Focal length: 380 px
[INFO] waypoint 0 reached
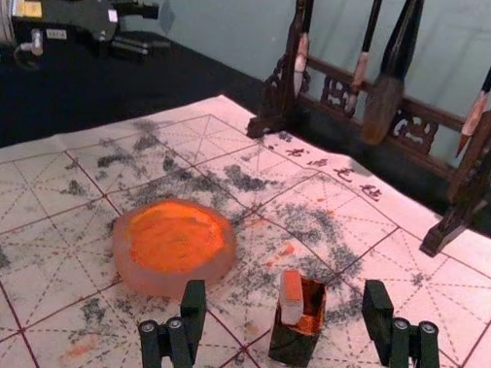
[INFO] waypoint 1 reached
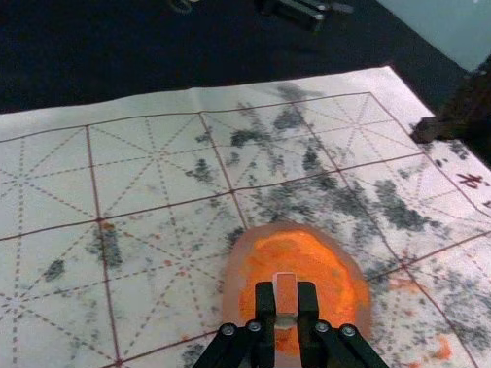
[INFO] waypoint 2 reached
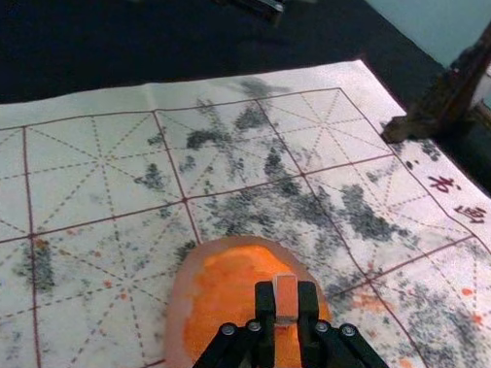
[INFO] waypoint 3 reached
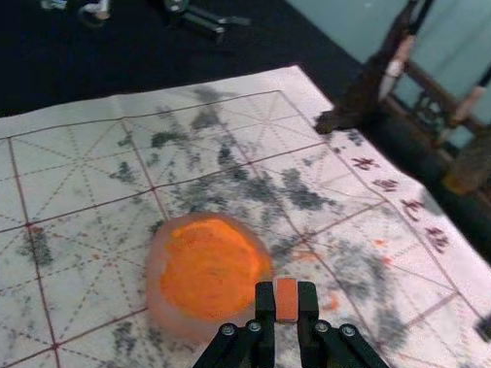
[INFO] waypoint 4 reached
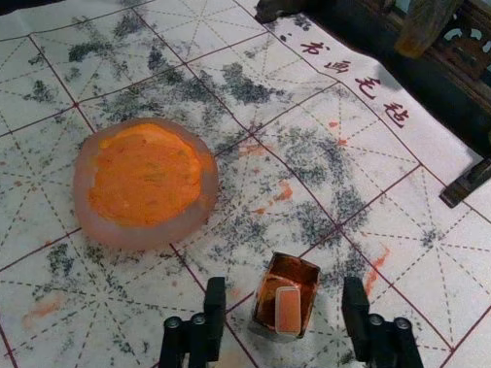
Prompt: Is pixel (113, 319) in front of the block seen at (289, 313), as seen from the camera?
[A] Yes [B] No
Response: B

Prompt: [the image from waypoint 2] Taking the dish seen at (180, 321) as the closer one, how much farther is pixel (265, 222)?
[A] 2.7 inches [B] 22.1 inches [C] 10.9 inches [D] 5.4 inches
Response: A

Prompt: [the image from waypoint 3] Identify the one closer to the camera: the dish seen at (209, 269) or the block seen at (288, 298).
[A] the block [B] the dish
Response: A

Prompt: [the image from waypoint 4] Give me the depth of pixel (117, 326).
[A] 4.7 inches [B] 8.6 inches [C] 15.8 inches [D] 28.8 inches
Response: B

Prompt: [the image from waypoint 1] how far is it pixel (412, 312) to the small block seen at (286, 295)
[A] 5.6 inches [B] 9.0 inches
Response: A

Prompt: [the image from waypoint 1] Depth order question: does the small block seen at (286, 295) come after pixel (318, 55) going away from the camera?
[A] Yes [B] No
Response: B

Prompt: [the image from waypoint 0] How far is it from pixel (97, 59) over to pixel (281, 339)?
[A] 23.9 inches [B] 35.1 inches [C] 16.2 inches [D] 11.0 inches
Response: A

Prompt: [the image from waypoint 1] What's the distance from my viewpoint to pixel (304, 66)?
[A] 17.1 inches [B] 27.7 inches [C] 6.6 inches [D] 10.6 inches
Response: A

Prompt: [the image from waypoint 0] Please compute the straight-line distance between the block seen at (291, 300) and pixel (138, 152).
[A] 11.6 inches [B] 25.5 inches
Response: A

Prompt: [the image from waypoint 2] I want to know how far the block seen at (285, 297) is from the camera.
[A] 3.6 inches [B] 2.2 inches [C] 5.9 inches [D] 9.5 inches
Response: C

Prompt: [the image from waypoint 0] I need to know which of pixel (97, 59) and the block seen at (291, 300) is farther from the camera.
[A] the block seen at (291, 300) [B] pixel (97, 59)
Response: B

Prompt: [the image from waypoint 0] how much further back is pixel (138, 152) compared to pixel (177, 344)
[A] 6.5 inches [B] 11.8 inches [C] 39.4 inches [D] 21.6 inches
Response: B

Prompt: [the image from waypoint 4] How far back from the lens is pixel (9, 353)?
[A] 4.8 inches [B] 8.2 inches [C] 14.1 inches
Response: B

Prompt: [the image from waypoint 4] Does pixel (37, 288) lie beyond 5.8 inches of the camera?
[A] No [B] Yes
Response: B

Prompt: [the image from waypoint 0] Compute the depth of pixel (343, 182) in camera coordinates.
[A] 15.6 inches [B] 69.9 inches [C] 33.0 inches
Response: A

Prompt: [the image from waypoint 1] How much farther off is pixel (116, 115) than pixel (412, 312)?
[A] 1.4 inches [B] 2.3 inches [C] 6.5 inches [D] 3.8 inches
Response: D

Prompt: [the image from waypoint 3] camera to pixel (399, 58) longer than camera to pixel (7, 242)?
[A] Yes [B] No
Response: A

